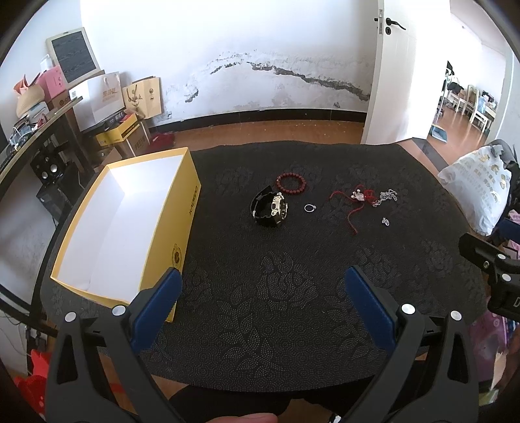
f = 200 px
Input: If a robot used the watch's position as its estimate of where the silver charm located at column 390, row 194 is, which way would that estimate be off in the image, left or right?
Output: left
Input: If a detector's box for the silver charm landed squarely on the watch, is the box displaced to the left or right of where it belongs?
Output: left
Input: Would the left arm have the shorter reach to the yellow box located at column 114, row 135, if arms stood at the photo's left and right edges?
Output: yes
